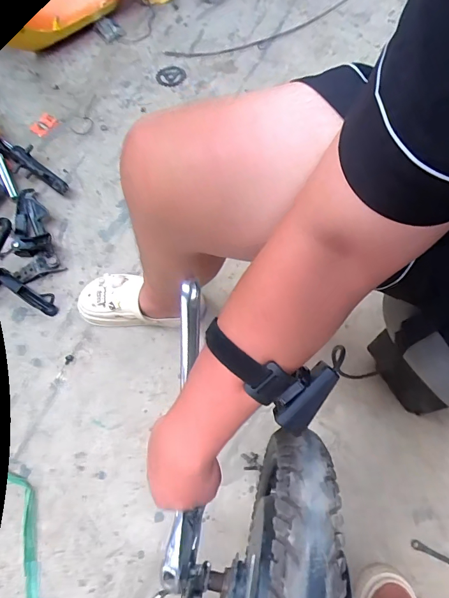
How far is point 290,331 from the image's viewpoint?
0.297 meters

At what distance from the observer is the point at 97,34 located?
1.127 meters

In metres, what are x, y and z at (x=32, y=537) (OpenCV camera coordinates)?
(-0.352, 0.437, 0.681)

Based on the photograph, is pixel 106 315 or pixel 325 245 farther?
pixel 106 315

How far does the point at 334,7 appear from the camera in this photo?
4.029 feet

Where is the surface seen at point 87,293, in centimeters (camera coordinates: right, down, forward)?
(-29.3, -1.2, 79.7)

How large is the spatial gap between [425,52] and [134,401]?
0.728 meters

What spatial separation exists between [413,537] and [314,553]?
1.616ft

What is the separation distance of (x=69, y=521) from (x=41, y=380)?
27.7 centimetres

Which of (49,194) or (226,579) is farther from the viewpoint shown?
(49,194)

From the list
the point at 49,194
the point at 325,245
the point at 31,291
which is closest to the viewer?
the point at 325,245

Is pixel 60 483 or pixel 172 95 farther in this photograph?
pixel 172 95

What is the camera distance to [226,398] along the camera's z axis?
310mm

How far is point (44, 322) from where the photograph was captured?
823 mm

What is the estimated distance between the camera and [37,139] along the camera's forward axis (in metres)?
1.012

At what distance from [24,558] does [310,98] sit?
846mm

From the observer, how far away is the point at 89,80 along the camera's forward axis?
1.075 metres

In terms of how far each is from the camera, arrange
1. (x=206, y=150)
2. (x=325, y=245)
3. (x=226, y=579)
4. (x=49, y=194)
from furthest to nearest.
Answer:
(x=49, y=194), (x=226, y=579), (x=206, y=150), (x=325, y=245)

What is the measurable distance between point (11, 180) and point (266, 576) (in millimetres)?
1016

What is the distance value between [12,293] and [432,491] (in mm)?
962

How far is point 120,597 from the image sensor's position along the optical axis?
643 millimetres

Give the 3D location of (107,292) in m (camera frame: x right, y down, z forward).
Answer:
(-0.245, -0.014, 0.779)

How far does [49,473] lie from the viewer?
2.355ft
